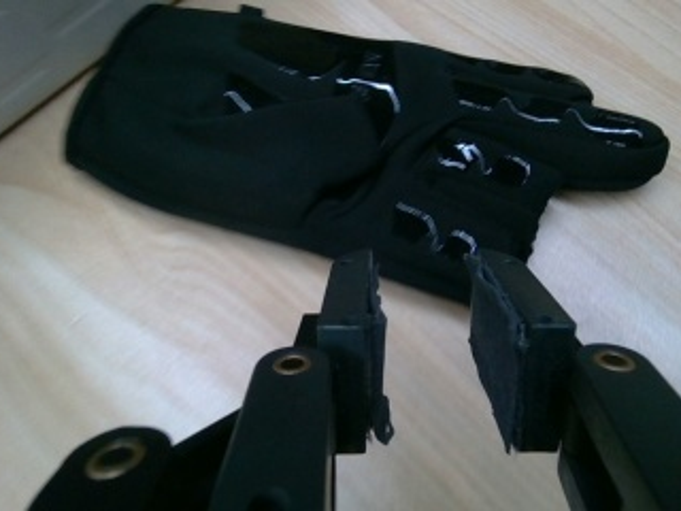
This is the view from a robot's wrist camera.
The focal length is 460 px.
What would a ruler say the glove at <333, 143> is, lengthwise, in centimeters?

18.7 cm.

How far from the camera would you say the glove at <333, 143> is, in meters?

0.172 m.

